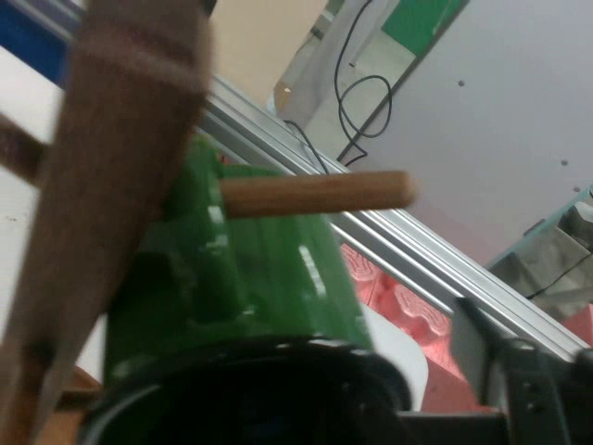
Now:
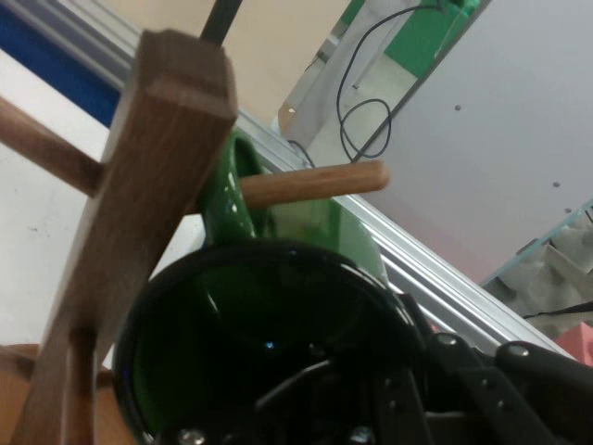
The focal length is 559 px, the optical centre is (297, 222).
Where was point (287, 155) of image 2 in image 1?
[284, 136]
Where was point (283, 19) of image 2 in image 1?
out of view
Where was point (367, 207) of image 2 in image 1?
hidden
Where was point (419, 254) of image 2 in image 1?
[423, 238]
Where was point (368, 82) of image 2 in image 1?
[365, 59]
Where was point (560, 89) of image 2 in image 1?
[569, 61]
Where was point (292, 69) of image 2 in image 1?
[286, 45]
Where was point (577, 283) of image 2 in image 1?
[581, 261]
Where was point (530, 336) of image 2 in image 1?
[539, 320]
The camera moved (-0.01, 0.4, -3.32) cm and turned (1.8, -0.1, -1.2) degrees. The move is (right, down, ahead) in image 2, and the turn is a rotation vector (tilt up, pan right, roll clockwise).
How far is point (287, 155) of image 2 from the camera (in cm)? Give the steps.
Match in image 1: (284, 136)
Lens distortion: small
Without the rotation = (284, 136) rotated by (-1.8, 0.1, 1.2) degrees = (287, 154)
Disparity in y = 154 - 155 = -1 px, too small to triangulate
Depth by eye ≈ 73.9 cm
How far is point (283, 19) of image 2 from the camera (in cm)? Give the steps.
Match in image 1: out of view, so can't triangulate
Depth by eye ≈ 68.7 cm
